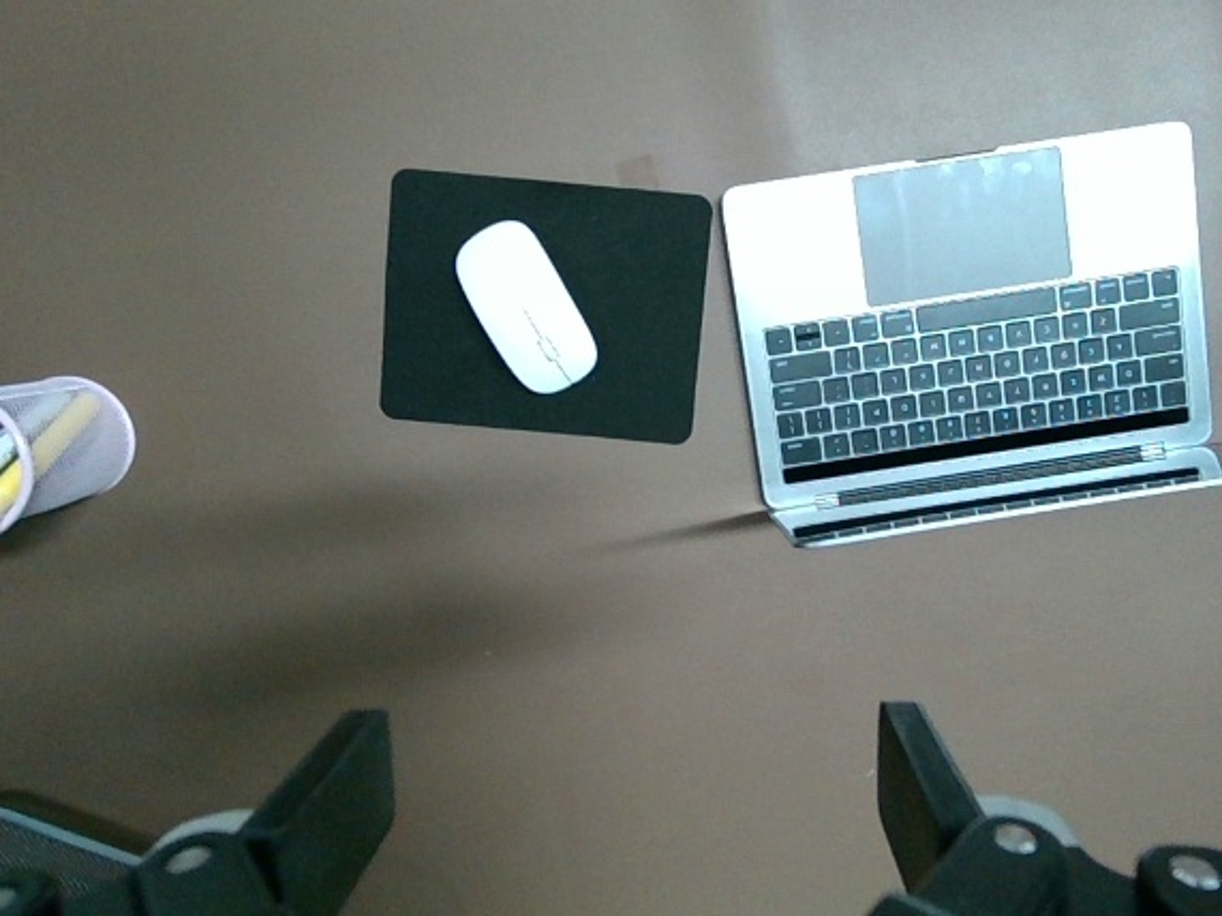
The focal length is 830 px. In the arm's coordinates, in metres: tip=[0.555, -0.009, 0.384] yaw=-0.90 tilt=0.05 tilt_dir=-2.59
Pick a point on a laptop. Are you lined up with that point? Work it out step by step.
Laptop: pixel (972, 328)
Spot straight below the gripper: (679, 427)
Gap right in the picture ≈ 0.192 m
Gap up in the picture ≈ 0.061 m
Picture right, in the arm's axes = (cos(yaw), sin(yaw)) = (cos(-0.90), sin(-0.90)) = (0.622, -0.783)
Picture up, in the arm's axes = (-sin(yaw), cos(yaw)) = (0.783, 0.622)
Move = gap right * picture right + gap up * picture up = 0.192 * (0.622, -0.783) + 0.061 * (0.783, 0.622) = (0.167, -0.112) m
Target = tip + move = (0.555, -0.009) + (0.167, -0.112) = (0.722, -0.121) m
Length of the move = sqrt(0.167^2 + (-0.112)^2) = 0.201 m
Lined up (within 0.02 m)? 0.201 >= 0.02, so no
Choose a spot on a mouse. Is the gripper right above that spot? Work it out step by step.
Mouse: pixel (521, 300)
Spot straight below the gripper: (679, 427)
Gap right in the picture ≈ -0.096 m
Gap up in the picture ≈ 0.085 m
Picture right, in the arm's axes = (cos(yaw), sin(yaw)) = (cos(-0.90), sin(-0.90)) = (0.622, -0.783)
Picture up, in the arm's axes = (-sin(yaw), cos(yaw)) = (0.783, 0.622)
Move = gap right * picture right + gap up * picture up = -0.096 * (0.622, -0.783) + 0.085 * (0.783, 0.622) = (0.007, 0.128) m
Target = tip + move = (0.555, -0.009) + (0.007, 0.128) = (0.562, 0.119) m
Length of the move = sqrt(0.007^2 + 0.128^2) = 0.128 m
Lined up (within 0.02 m)? 0.128 >= 0.02, so no
